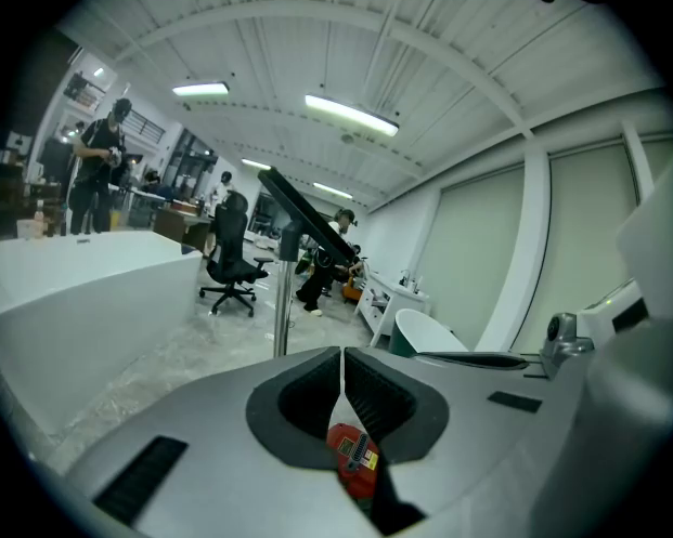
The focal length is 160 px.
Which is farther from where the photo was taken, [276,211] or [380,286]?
[276,211]

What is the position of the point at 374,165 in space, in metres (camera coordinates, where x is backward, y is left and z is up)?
(-3.110, -0.806, 2.243)

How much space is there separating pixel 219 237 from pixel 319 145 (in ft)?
9.76

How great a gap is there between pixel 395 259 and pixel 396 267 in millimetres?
233

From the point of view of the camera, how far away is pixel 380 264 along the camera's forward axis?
11.718 ft

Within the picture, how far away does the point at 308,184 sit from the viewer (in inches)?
178.52

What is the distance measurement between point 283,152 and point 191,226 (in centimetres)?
309.1

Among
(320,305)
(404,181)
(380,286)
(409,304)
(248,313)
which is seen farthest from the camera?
(404,181)

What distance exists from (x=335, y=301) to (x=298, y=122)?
3283mm

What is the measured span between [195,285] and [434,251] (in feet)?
9.53

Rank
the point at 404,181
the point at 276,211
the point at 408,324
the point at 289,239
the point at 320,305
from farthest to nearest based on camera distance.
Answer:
the point at 276,211 → the point at 404,181 → the point at 320,305 → the point at 408,324 → the point at 289,239

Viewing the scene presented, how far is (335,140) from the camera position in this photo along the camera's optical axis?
2.30 metres

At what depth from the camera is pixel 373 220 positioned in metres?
4.96

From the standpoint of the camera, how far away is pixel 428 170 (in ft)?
7.88

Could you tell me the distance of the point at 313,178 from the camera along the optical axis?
14.366ft

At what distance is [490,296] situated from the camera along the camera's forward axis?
1202mm

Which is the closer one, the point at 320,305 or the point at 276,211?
the point at 320,305

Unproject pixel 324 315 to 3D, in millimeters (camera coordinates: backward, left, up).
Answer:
(-2277, 171, -664)

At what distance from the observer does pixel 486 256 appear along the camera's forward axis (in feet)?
4.47

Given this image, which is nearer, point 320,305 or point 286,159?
point 320,305

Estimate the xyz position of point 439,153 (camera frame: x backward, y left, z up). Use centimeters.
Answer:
(-193.7, -157.6, 179.0)

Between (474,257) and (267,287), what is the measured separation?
112.42 inches

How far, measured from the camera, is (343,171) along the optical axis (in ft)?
12.94
